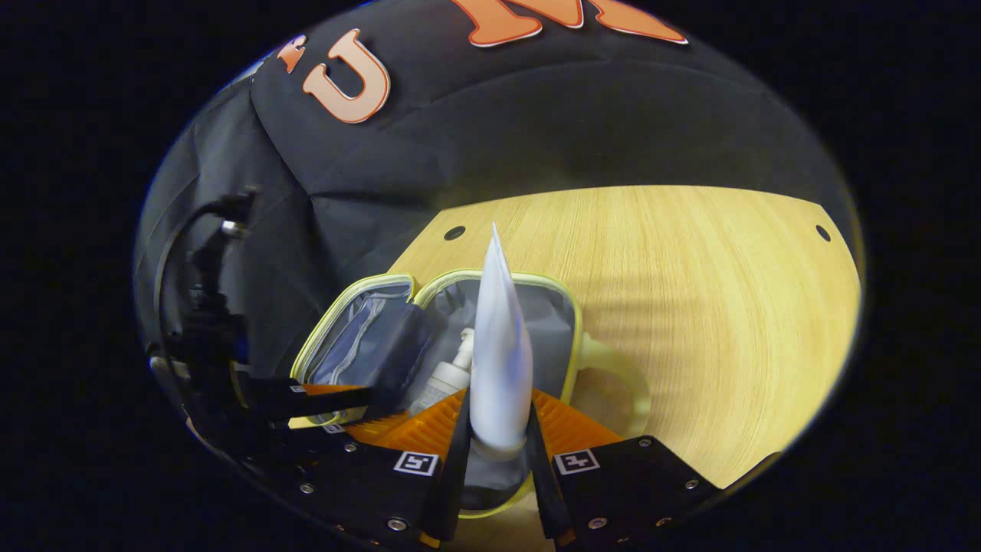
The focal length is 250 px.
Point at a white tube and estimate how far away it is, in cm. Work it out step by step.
Position in the image: (502, 343)
Edges: (474, 341), (530, 344)
Span in the image = √((530 - 474)² + (344 - 341)²) = 56 px
Physical span ≈ 2.5 cm
Distance from the camera = focal length · physical span / span in the image = 250 · 2.5 / 56 = 11.2 cm
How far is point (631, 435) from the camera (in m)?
0.163
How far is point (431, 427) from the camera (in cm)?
9.6
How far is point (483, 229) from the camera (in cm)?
50.8
